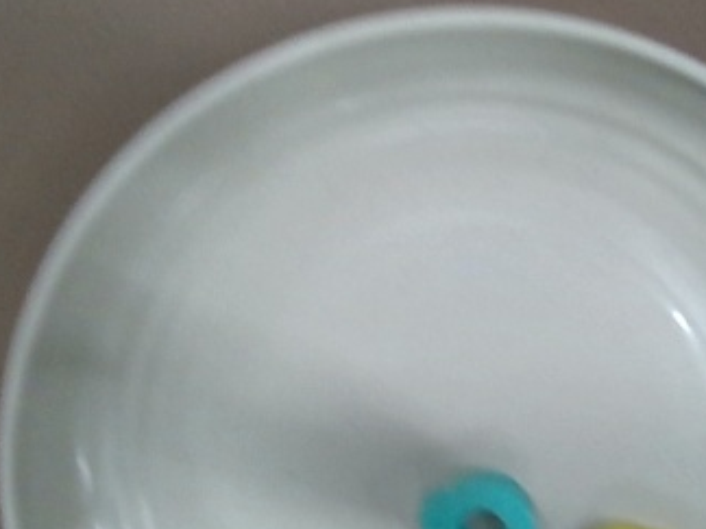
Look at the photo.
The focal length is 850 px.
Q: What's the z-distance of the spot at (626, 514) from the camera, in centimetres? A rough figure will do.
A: About 19cm.
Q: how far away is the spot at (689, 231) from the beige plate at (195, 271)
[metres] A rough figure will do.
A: Roughly 0.11m.
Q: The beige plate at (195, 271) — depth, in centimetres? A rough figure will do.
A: I'd say 19cm.
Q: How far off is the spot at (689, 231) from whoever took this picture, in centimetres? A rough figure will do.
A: Around 18cm.
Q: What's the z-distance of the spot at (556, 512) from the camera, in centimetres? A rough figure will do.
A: The camera is 19cm from the spot at (556, 512).
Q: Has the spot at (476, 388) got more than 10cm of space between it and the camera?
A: Yes
